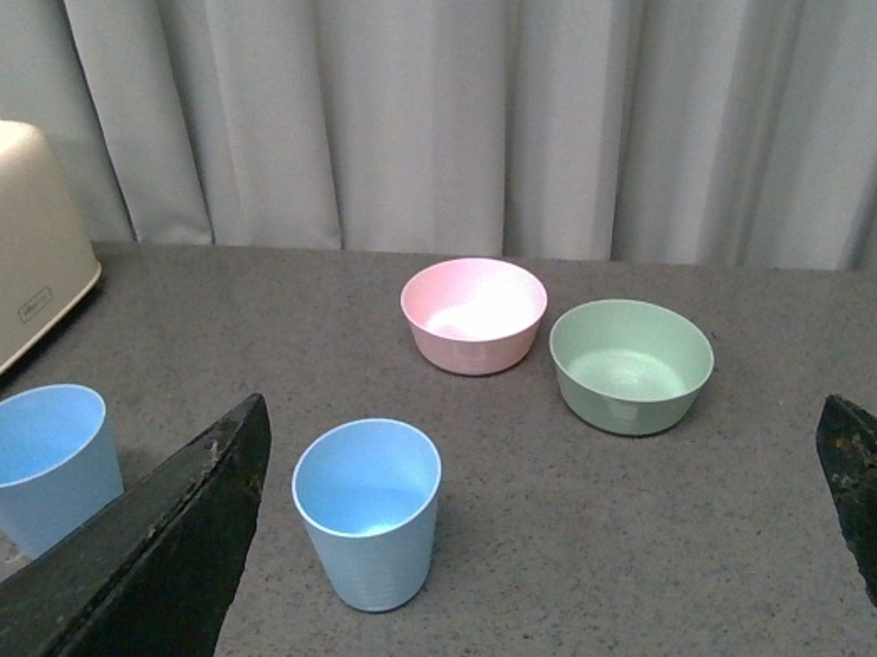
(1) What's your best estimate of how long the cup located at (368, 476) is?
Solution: 3.9 inches
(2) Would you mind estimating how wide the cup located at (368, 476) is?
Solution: 2.8 inches
